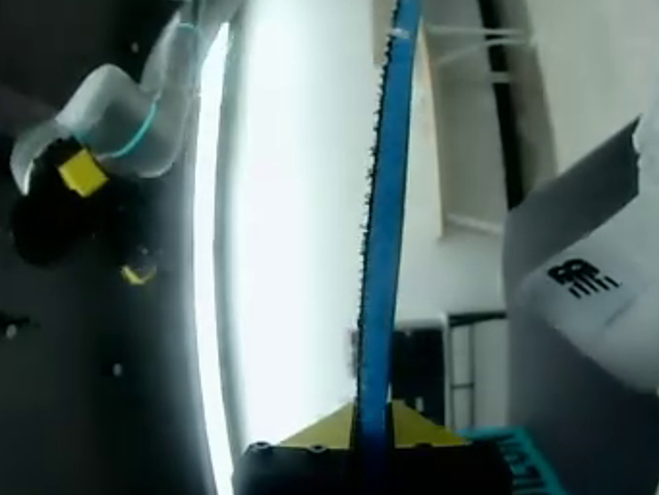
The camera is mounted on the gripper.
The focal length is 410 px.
Between the spot at pixel (x=629, y=116) and the spot at pixel (x=337, y=192), the object deeper in the scene is the spot at pixel (x=337, y=192).
The camera's distance to the spot at pixel (x=171, y=463) comes out to 3.2 m.
From the viewpoint of this photo, the spot at pixel (x=458, y=105) is 3.1 m away.
Straight-line distance, the spot at pixel (x=629, y=116) to the spot at pixel (x=171, y=463): 4.2 m.
The estimated distance from the spot at pixel (x=109, y=22) to the spot at pixel (x=337, y=192) is 2.5 m.
